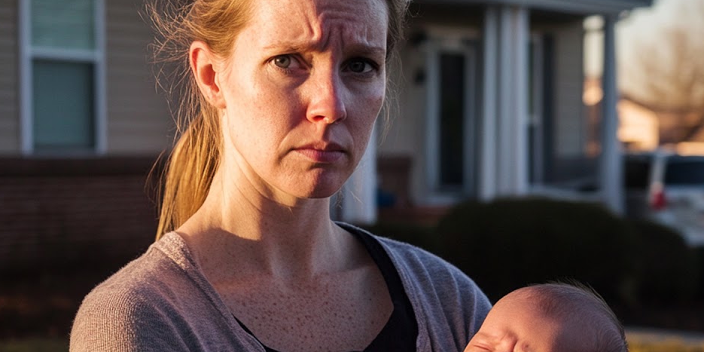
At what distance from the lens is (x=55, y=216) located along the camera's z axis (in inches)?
452

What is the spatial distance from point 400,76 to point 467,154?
1207 centimetres

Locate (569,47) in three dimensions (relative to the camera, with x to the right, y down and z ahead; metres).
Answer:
(3.11, -1.84, 16.52)

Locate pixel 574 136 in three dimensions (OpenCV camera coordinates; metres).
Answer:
(3.24, -0.57, 16.76)

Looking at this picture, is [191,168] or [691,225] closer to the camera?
[191,168]

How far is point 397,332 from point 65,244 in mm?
9654

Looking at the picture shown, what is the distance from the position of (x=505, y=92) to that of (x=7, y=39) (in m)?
5.63

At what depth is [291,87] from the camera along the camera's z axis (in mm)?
2057

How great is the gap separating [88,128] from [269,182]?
396 inches

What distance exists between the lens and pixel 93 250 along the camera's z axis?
38.3 ft

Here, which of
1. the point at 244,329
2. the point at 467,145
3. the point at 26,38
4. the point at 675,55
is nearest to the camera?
the point at 244,329

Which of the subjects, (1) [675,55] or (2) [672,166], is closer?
(2) [672,166]

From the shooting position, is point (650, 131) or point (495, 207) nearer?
point (495, 207)

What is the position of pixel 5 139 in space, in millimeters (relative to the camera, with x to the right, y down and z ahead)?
(-3213, -334, 11117)

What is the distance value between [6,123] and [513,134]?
231 inches

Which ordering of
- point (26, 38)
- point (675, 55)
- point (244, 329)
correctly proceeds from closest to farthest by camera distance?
point (244, 329)
point (26, 38)
point (675, 55)

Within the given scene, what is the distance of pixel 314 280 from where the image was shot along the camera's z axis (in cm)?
228

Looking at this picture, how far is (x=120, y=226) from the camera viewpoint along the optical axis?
12049 mm

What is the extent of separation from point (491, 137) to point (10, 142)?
219 inches

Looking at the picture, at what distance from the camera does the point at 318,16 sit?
6.72 ft

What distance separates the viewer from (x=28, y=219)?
1128 cm

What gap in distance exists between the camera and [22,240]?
36.8 ft

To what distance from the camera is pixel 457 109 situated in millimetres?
15457
